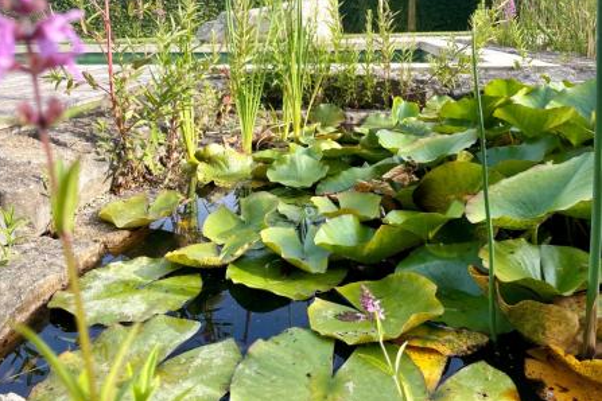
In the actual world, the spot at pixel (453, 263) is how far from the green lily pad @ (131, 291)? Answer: 0.45 meters.
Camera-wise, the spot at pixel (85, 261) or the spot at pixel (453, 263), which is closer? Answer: The spot at pixel (453, 263).
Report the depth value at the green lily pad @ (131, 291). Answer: 1.34 meters.
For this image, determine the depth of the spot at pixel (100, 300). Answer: 1.32 meters.
